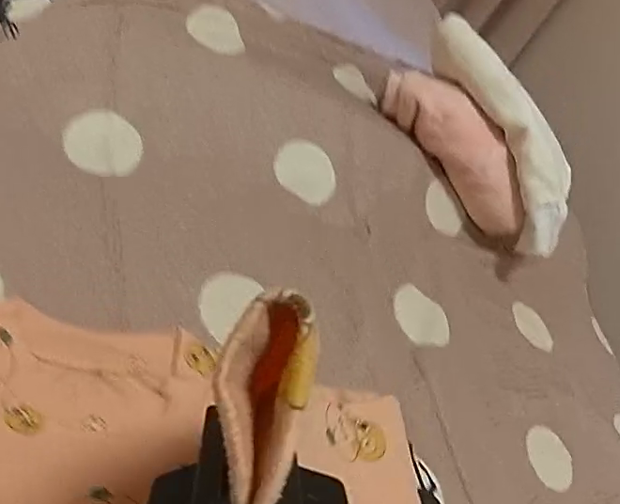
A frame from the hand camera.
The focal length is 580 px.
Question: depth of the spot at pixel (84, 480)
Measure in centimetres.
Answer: It's 26.6 centimetres away.

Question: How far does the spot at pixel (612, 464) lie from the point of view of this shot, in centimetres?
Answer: The depth is 54.9 centimetres.

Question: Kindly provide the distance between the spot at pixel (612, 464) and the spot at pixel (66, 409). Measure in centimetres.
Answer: Looks like 56.0 centimetres.

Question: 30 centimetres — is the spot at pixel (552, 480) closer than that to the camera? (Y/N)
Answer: N

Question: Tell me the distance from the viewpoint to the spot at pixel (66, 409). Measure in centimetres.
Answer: About 28.8 centimetres from the camera.

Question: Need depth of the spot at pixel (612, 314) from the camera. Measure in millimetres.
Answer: 1180 millimetres or so.

